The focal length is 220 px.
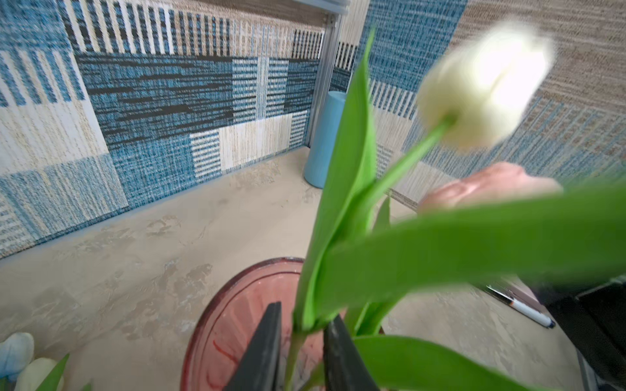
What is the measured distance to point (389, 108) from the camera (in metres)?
0.607

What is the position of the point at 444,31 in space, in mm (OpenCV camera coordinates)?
(313, -319, 475)

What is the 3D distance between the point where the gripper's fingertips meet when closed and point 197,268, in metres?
0.322

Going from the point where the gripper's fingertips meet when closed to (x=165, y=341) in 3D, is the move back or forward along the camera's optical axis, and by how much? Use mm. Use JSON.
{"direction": "forward", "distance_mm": 185}

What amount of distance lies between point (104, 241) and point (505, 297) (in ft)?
2.376

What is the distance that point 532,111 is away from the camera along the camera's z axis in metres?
0.429

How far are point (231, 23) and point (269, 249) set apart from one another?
0.421 metres

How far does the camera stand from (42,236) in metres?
0.364

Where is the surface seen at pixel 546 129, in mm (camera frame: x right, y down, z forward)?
(478, -107, 424)

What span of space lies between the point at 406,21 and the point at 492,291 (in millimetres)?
574

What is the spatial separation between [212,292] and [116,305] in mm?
122

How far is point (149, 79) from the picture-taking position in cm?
38.0

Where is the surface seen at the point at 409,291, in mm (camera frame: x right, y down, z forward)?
(34, 30, 69)

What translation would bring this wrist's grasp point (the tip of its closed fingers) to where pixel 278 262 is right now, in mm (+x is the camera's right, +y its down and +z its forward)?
(-14, -5, 50)

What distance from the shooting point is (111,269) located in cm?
33.5

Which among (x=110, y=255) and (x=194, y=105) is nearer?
(x=110, y=255)

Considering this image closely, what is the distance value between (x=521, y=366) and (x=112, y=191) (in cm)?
74.2

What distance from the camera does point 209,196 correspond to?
0.495 meters

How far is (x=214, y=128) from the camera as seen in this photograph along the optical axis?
20.44 inches

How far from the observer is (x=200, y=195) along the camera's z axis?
492mm

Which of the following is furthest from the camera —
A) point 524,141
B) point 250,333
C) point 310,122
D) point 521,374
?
point 310,122

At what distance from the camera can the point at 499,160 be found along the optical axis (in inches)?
19.15

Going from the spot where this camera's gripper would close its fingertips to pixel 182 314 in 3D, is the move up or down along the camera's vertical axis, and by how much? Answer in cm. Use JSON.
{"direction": "down", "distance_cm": 11.3}

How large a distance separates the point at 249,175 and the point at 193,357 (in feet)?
1.647

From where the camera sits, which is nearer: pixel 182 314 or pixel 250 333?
pixel 250 333

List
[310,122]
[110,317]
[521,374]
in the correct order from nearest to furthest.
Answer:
1. [110,317]
2. [521,374]
3. [310,122]
